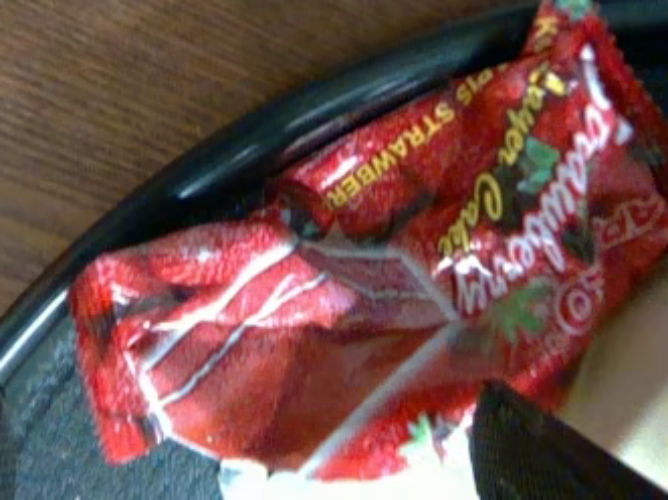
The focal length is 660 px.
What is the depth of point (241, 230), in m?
0.116
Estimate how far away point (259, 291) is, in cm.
11.7
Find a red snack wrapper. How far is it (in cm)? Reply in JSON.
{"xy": [297, 333], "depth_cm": 11.9}
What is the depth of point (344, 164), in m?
0.120
